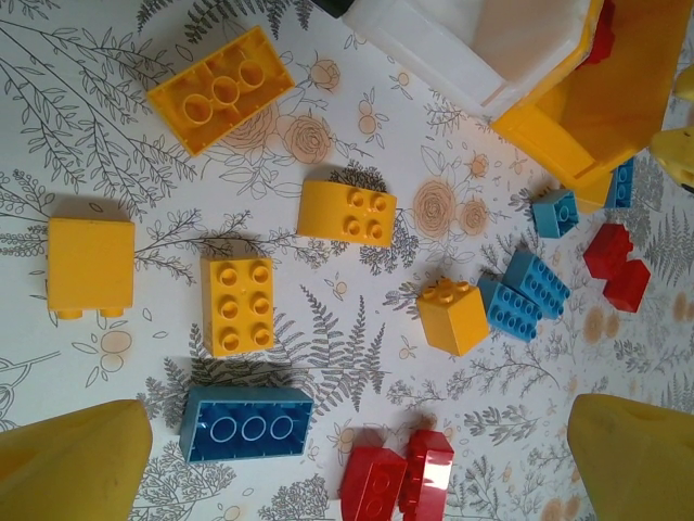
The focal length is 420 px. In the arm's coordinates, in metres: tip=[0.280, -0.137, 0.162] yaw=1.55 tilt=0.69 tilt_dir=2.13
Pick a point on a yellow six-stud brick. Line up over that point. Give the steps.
Yellow six-stud brick: at (236, 307)
Going straight down, the gripper lands at: (193, 308)
Gap right in the image ≈ 0.016 m
Gap up in the image ≈ 0.002 m
Image right, in the arm's axes = (cos(yaw), sin(yaw)) = (cos(1.55), sin(1.55)) = (0.021, 1.000)
Image up, in the arm's axes = (-sin(yaw), cos(yaw)) = (-1.000, 0.021)
Move = gap right * image right + gap up * image up = 0.016 * (0.021, 1.000) + 0.002 * (-1.000, 0.021) = (-0.002, 0.016) m
Target = tip + move = (0.280, -0.137) + (-0.002, 0.016) = (0.278, -0.121) m
Distance to move = sqrt((-0.002)^2 + 0.016^2) = 0.016 m
Lined up already (within 0.02 m)? 0.016 < 0.02, so yes
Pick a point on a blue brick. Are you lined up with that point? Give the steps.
Blue brick: at (247, 424)
Going straight down, the gripper lands at: (193, 308)
Gap right in the image ≈ 0.020 m
Gap up in the image ≈ -0.063 m
Image right, in the arm's axes = (cos(yaw), sin(yaw)) = (cos(1.55), sin(1.55)) = (0.021, 1.000)
Image up, in the arm's axes = (-sin(yaw), cos(yaw)) = (-1.000, 0.021)
Move = gap right * image right + gap up * image up = 0.020 * (0.021, 1.000) + (-0.063) * (-1.000, 0.021) = (0.063, 0.019) m
Target = tip + move = (0.280, -0.137) + (0.063, 0.019) = (0.343, -0.118) m
Distance to move = sqrt(0.063^2 + 0.019^2) = 0.066 m
Lined up (within 0.02 m)? 0.066 >= 0.02, so no
